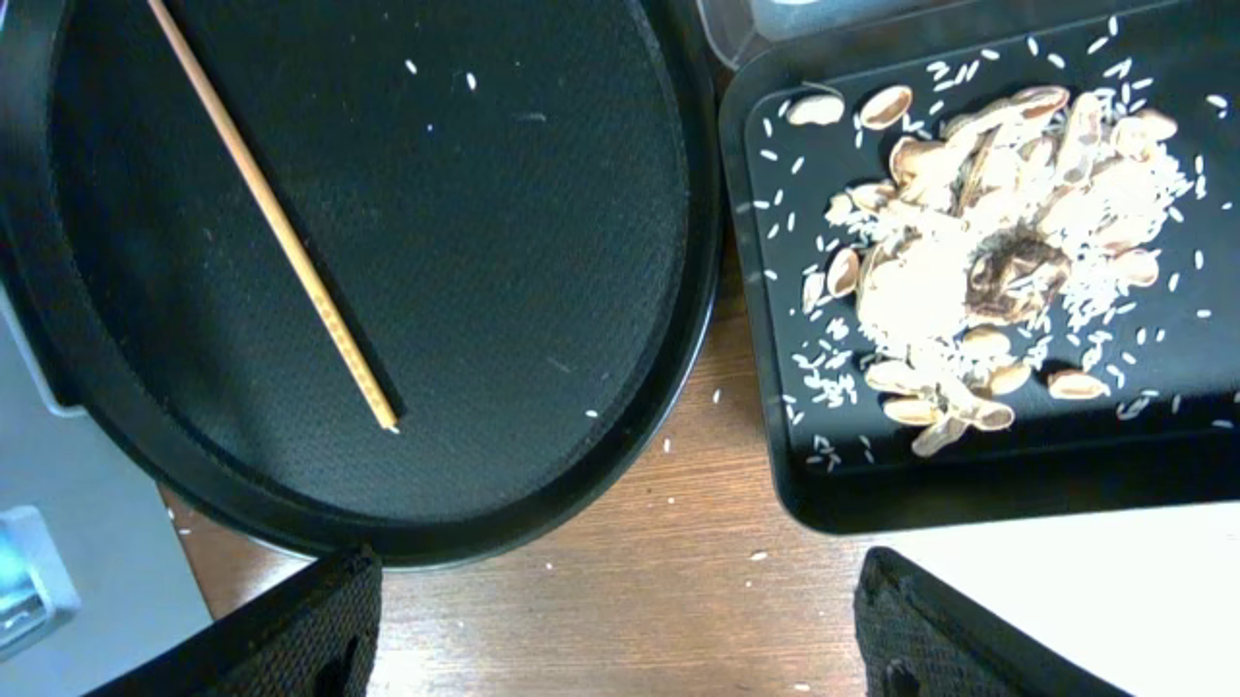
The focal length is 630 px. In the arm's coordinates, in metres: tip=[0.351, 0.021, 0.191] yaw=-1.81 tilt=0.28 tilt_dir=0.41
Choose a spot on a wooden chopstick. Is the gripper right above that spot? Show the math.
Wooden chopstick: at (274, 215)
Going straight down, the gripper lands at: (689, 344)
Offset right in the picture ~ -0.203 m
Offset up in the picture ~ 0.053 m
Picture right, in the arm's axes = (cos(yaw), sin(yaw)) = (cos(-1.81), sin(-1.81)) = (-0.237, -0.972)
Picture up, in the arm's axes = (-sin(yaw), cos(yaw)) = (0.972, -0.237)
Move = offset right * picture right + offset up * picture up = -0.203 * (-0.237, -0.972) + 0.053 * (0.972, -0.237) = (0.100, 0.185) m
Goal = tip + move = (0.351, 0.021) + (0.100, 0.185) = (0.451, 0.206) m
Length of the move = sqrt(0.100**2 + 0.185**2) = 0.210 m
Lined up (within 0.02 m)? 0.210 >= 0.02, so no
